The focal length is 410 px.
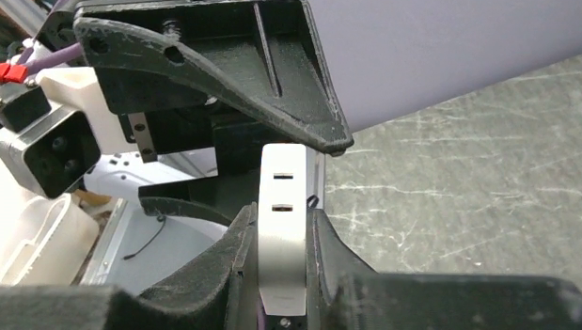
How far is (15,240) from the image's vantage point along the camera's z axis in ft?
4.05

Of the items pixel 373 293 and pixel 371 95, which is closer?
pixel 373 293

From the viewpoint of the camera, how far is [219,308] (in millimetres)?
69

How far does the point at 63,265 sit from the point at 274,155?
116.1 centimetres

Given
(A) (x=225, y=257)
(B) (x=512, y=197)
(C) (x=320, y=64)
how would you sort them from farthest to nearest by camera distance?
(B) (x=512, y=197) > (C) (x=320, y=64) > (A) (x=225, y=257)

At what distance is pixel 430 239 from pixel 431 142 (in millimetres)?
180

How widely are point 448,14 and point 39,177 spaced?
1.937 ft

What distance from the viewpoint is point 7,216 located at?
1.32 metres

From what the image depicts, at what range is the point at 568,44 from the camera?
626mm

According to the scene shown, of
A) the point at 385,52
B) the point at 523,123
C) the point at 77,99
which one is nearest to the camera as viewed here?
the point at 77,99

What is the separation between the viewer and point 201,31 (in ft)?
0.61

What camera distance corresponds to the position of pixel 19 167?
21.3 cm

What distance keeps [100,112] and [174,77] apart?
79 millimetres

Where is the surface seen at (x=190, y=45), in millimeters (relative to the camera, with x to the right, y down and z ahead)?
(-45, -54, 186)

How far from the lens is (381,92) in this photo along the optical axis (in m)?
0.72

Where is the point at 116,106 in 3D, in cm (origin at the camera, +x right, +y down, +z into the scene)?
(-8.9, -3.0, 21.1)

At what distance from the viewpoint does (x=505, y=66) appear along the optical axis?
661 millimetres

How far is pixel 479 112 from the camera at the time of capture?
0.64 meters

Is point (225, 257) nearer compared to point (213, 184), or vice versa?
point (225, 257)

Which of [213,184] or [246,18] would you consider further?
[213,184]

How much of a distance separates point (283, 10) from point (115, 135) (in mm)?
128

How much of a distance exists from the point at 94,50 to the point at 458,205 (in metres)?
0.50

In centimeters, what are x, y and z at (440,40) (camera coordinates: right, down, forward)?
(23.9, -19.8, 64.2)
